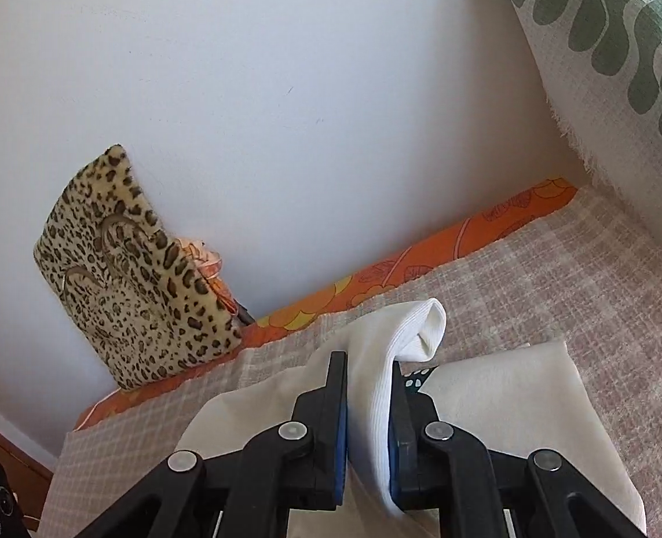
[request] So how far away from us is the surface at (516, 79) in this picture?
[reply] Approximately 35 cm.
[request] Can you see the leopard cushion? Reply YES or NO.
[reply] YES.
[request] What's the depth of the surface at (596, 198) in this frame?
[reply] Approximately 29 cm.
